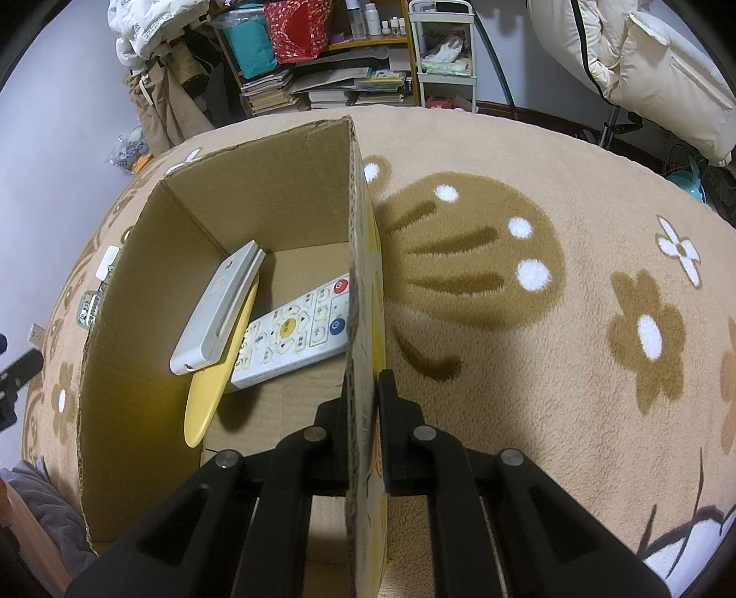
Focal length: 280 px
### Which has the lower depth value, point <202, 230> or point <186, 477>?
point <186, 477>

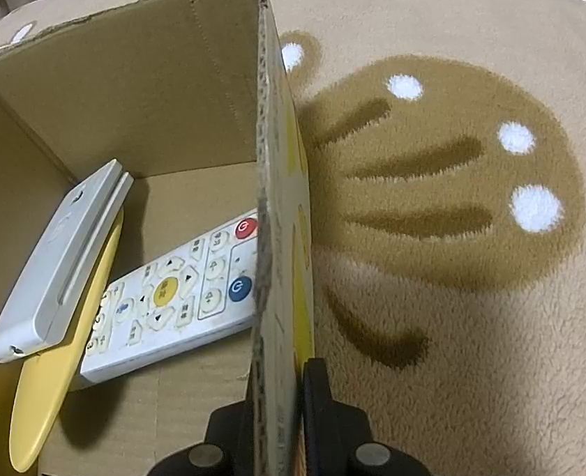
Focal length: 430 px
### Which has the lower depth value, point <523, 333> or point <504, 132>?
point <523, 333>

